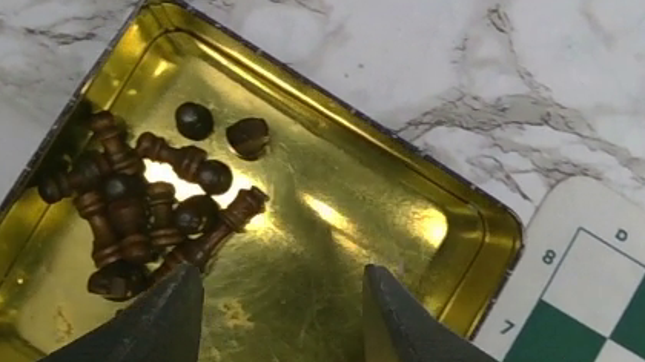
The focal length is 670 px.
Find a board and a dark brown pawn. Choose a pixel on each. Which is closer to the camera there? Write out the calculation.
Board: pixel (625, 301), depth ≈ 30.0 cm
Dark brown pawn: pixel (109, 137), depth ≈ 26.8 cm
Comparison: 26.8 < 30.0
Answer: dark brown pawn
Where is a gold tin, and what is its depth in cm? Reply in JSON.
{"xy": [372, 206], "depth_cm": 29.4}
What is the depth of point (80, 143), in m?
0.264
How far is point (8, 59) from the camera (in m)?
0.289
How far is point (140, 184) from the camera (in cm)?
27.5
